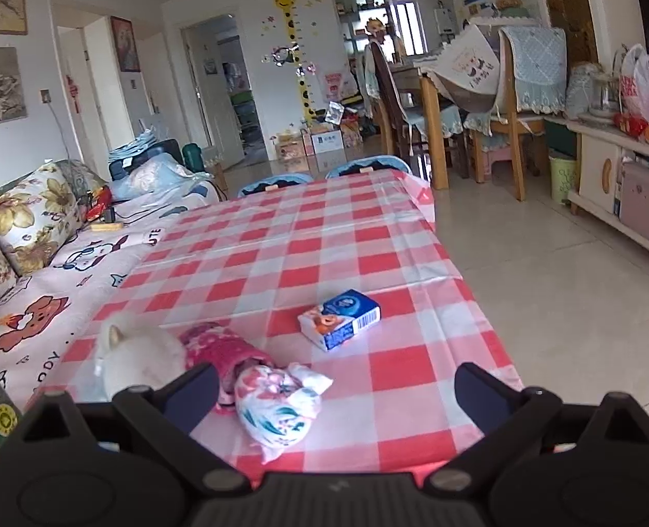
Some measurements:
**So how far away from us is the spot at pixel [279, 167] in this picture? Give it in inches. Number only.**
158.9

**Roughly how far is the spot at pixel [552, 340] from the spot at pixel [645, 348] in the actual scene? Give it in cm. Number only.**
27.8

